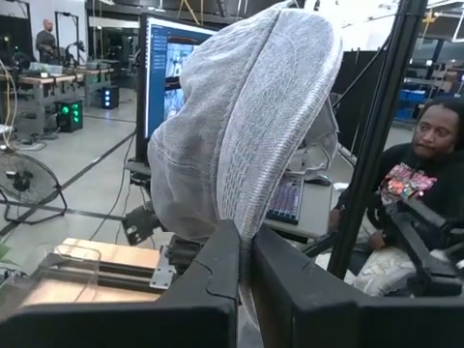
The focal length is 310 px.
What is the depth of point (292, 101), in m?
0.105
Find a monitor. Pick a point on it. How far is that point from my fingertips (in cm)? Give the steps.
Where the fingertips would meet: at (238, 231), depth ≈ 11.0 cm
Monitor: at (171, 38), depth ≈ 109.3 cm
Ahead = object depth - fingertip depth = 109.3 - 11.0 = 98.3 cm
Right of the fingertips ≈ -14.2 cm
Down from the fingertips ≈ -50.6 cm
Distance = √(ahead² + right² + down²) = √(98.3² + (-14.2)² + (-50.6)²) = 111.5 cm
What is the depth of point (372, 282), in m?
1.311
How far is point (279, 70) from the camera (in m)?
0.120
